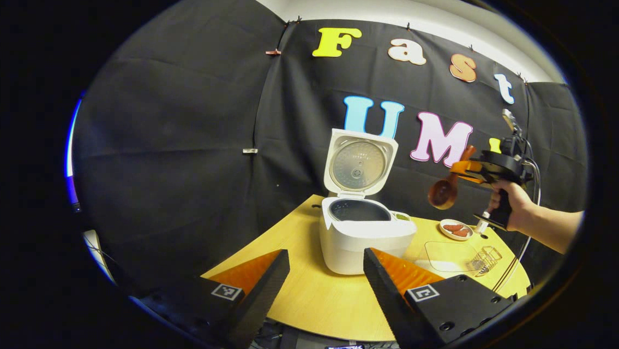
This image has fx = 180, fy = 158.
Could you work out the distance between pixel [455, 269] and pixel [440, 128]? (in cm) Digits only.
78.4
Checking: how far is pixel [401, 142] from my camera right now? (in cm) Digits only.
82.4
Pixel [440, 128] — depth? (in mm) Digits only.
712
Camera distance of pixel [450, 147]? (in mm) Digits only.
703
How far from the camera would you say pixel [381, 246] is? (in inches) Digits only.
13.2
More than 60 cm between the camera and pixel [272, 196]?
yes
